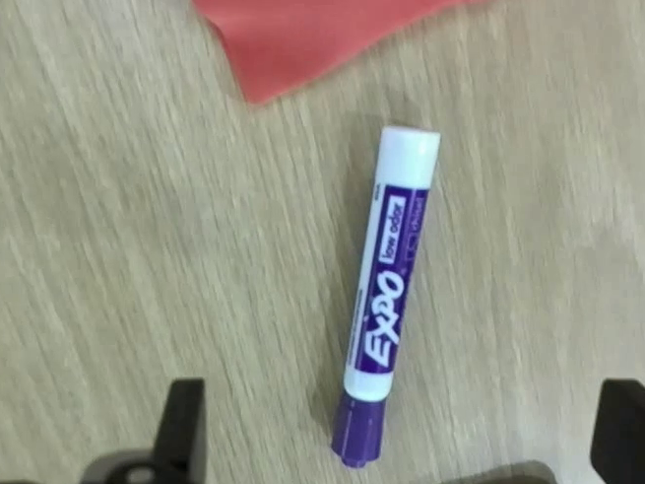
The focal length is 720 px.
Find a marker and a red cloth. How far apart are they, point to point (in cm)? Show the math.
Marker: at (408, 145), depth: about 21.8 cm
Red cloth: at (298, 17), depth: about 21.5 cm
Offset across the image: about 5.0 cm
Depth offset = 21.8 - 21.5 = 0.3 cm
Straight-line distance = sqrt(offset across the image^2 + depth offset^2) = sqrt(5.0^2 + 0.3^2) = 5.0 cm
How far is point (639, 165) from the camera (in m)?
0.241
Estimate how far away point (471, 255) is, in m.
0.249
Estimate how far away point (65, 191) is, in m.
0.237
